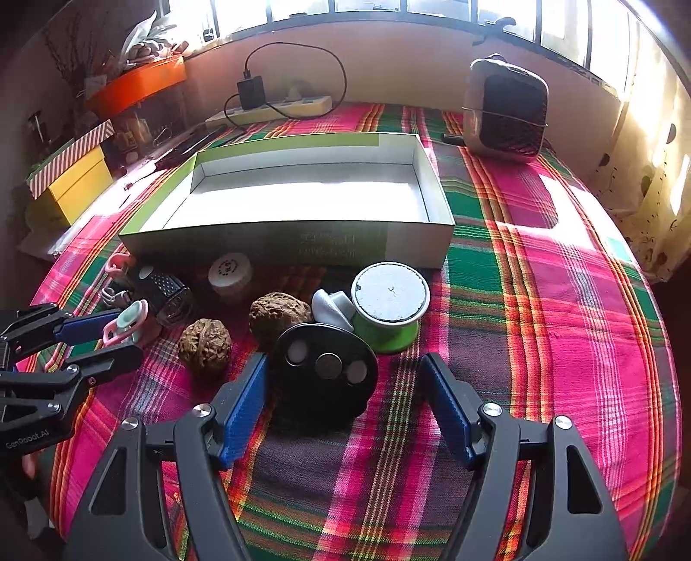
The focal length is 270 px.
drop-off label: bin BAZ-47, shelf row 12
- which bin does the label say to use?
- bin BAZ-47
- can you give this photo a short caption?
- robot grippers reach toward walnuts and other small objects on a bright plaid tablecloth.
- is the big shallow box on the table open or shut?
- it's open, with no lid on it and nothing inside.
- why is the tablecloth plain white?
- it isn't, it's a colourful plaid
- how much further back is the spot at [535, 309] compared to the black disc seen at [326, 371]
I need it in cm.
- 3.0 centimeters
